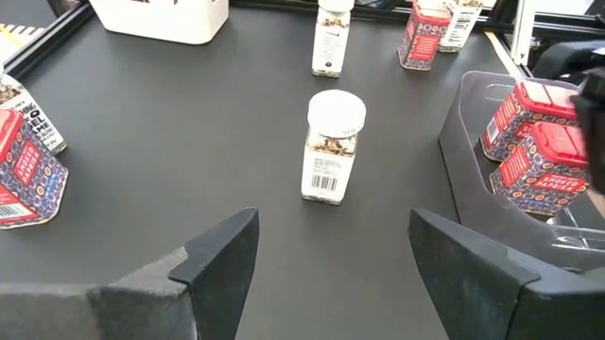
Which direction, left or right in the image, do you nudge the red lid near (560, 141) to move it nearer the white-lidded jar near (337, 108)?
Left

If a bug swapped left and right in a detector, which object would it wrongly call the right one, the white-lidded jar or the red lid?
The white-lidded jar

